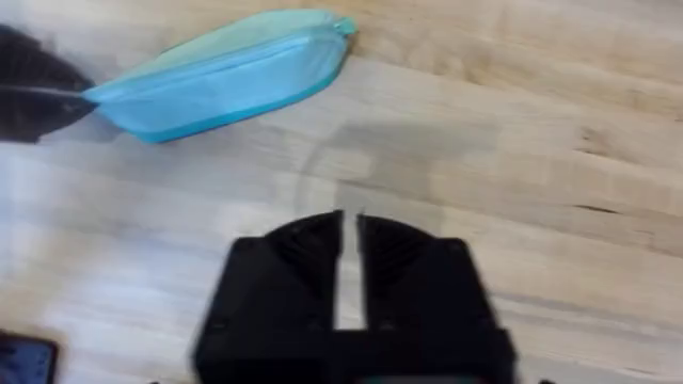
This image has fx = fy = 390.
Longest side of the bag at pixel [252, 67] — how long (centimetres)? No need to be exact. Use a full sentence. The actual length of the bag at pixel [252, 67] is close to 24 centimetres.
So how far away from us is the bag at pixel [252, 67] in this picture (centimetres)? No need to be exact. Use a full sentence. The camera sees the bag at pixel [252, 67] at a depth of 33 centimetres.
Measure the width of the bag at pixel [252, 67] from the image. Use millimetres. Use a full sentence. To fit around the bag at pixel [252, 67], the fingers should spread 82 millimetres.
